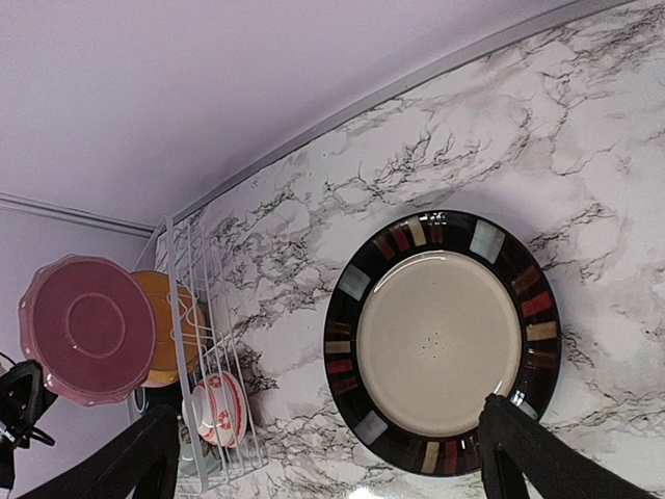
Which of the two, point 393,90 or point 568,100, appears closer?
point 568,100

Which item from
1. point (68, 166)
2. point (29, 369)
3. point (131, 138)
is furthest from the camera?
point (68, 166)

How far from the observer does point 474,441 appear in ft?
0.755

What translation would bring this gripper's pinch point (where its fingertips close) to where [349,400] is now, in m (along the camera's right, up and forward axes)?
(0.022, -0.094, 0.224)

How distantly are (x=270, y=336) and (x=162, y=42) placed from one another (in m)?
0.383

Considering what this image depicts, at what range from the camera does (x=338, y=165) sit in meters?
0.421

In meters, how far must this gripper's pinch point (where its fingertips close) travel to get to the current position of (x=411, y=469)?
0.220

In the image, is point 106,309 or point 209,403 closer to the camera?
point 106,309

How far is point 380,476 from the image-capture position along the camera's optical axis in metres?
0.301

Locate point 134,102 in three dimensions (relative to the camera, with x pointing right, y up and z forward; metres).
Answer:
(-0.258, 0.196, 0.413)

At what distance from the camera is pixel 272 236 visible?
492 mm

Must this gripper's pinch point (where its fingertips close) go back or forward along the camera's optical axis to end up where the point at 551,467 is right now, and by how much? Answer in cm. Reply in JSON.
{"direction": "back", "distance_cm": 3.7}

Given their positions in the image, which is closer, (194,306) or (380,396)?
(380,396)

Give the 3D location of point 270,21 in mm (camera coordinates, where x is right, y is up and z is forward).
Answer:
(-53, 224, 305)

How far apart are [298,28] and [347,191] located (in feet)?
0.616

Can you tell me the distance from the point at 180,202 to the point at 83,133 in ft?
1.012

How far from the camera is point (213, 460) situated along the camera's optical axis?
46.1 cm

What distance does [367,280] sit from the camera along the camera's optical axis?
0.336 meters

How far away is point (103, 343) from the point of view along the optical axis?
353mm

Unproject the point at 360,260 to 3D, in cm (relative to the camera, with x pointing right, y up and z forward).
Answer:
(3.4, -1.3, 33.8)

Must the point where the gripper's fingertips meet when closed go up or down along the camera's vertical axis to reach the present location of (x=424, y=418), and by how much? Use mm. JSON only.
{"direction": "down", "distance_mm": 94}

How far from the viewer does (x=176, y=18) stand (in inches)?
11.32

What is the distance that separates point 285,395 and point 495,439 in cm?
37.4

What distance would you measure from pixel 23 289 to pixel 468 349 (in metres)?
0.956

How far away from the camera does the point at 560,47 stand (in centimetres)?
23.8

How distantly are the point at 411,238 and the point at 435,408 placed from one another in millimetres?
147

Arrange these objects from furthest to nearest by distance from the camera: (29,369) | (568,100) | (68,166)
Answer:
(68,166)
(29,369)
(568,100)
